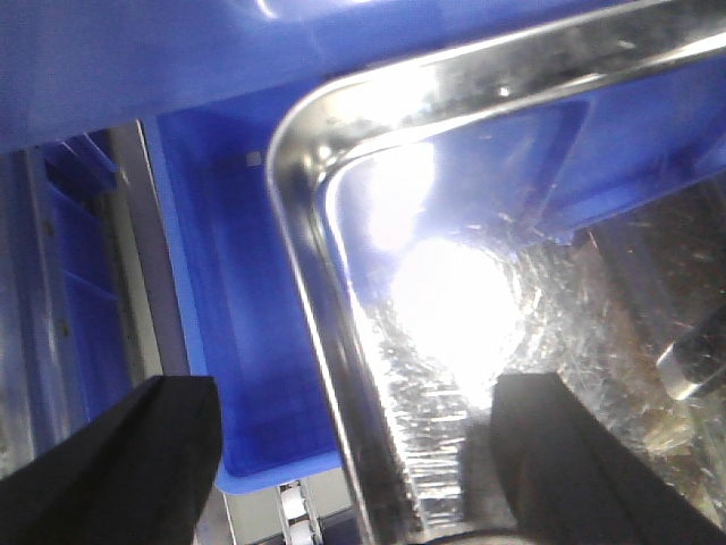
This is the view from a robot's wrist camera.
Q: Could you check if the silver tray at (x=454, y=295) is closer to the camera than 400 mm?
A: Yep.
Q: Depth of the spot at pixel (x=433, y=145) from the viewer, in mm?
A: 173 mm.
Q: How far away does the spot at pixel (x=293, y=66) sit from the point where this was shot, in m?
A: 0.159 m.
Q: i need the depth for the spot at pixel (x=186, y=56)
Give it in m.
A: 0.147 m.
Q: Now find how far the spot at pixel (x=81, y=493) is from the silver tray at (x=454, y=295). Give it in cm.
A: 12.1 cm.
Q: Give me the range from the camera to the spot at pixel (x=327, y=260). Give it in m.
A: 0.164 m.
